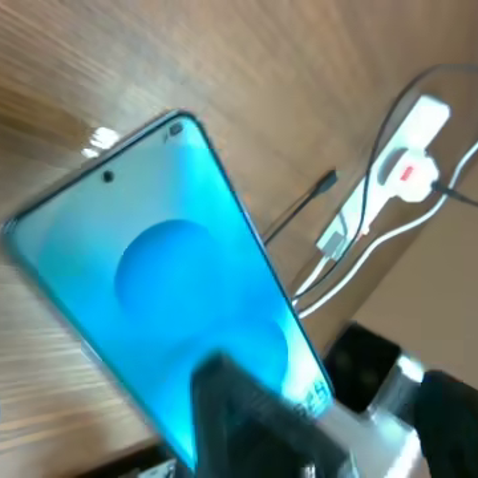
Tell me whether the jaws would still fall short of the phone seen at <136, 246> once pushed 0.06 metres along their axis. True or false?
False.
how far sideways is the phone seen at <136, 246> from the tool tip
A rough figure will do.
I'd say 2 centimetres left.
